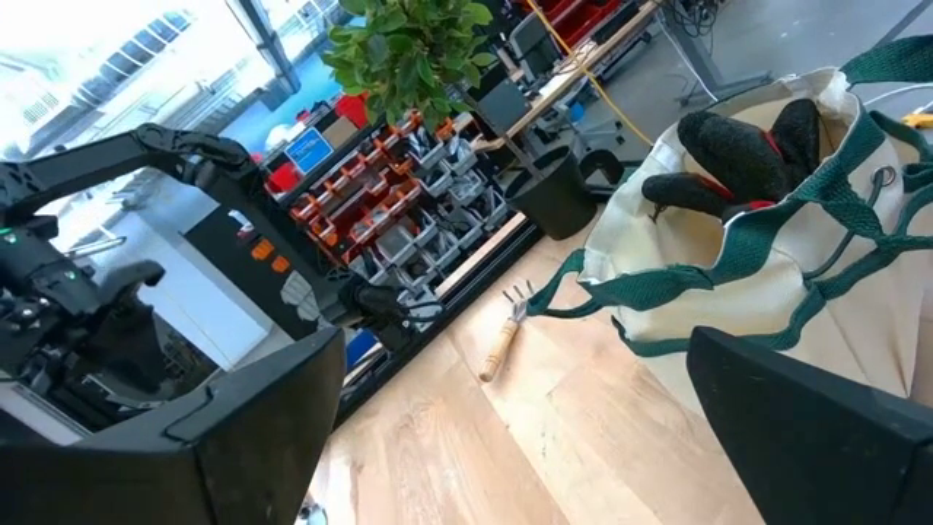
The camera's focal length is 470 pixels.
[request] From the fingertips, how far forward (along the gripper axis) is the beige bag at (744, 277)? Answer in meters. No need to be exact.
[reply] Around 0.09 meters.
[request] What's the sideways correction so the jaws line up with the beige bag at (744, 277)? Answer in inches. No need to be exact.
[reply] Right by 4 inches.
